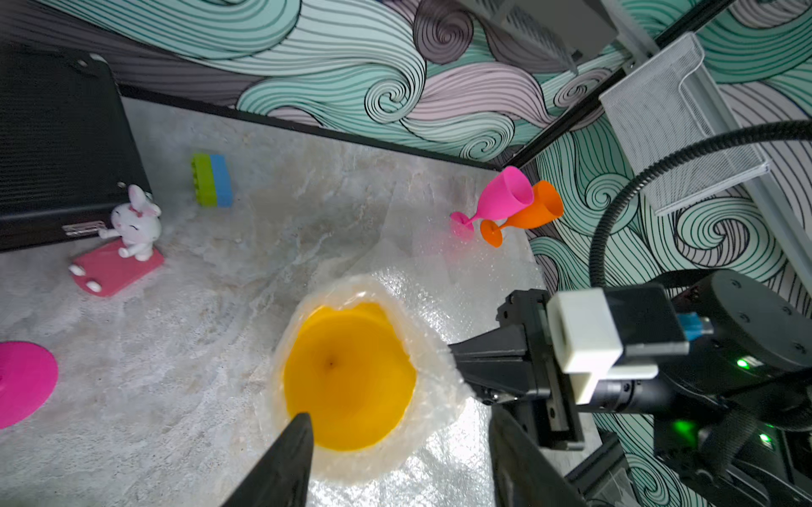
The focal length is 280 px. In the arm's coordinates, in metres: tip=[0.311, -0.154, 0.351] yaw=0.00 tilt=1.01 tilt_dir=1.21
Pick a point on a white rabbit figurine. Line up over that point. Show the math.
White rabbit figurine: at (136, 224)
Where the gripper would land: (268, 408)
Error right in the image ≈ -0.169 m
Error up in the image ≈ 0.166 m
Image right, in the arm's axes = (cos(yaw), sin(yaw)) = (cos(0.00), sin(0.00)) = (1.000, 0.000)
Image up, in the arm's axes = (-sin(yaw), cos(yaw)) = (0.000, 1.000)
Move = error right · image right + error up · image up = -0.169 · (1.000, 0.000) + 0.166 · (0.000, 1.000) = (-0.169, 0.166) m
Target = tip + move = (0.311, -0.154) + (-0.169, 0.166) = (0.142, 0.012) m
Length of the move = √((-0.169)² + 0.166²) = 0.237 m
Already lined up (within 0.02 m)? 0.237 ≥ 0.02, so no
